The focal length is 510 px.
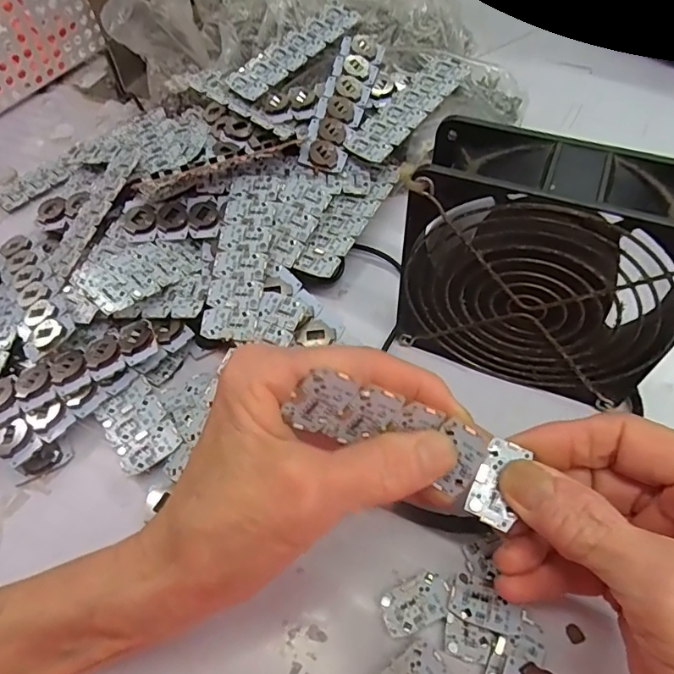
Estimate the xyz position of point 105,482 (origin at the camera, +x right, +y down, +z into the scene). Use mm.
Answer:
(-116, 73, 254)

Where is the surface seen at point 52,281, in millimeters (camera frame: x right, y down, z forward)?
(-165, -32, 294)

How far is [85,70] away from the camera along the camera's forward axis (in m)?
0.50

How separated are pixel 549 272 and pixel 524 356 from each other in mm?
59

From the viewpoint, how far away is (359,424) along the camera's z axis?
175 mm

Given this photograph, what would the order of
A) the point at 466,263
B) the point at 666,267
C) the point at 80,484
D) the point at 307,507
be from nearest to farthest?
the point at 307,507 < the point at 666,267 < the point at 466,263 < the point at 80,484

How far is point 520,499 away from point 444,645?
7.6 cm

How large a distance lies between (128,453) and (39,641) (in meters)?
0.09

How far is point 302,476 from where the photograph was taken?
148 millimetres

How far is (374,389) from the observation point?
16.5cm

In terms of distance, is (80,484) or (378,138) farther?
(378,138)

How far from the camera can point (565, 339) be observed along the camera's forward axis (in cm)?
22.9

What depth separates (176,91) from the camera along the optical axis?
397 millimetres

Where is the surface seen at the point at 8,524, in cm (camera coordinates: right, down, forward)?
(-15.6, 8.9, 24.0)

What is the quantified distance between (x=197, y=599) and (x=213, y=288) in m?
0.16

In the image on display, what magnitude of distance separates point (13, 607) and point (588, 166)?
25.2 cm

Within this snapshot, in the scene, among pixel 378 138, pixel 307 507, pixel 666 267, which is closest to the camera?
pixel 307 507

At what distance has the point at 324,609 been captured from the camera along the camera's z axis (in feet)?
0.70

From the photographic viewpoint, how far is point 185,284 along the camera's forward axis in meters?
0.29

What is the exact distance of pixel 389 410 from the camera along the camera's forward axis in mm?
172

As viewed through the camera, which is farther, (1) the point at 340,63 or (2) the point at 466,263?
(1) the point at 340,63

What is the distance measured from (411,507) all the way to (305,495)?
102mm

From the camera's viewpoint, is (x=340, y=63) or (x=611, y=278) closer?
(x=611, y=278)
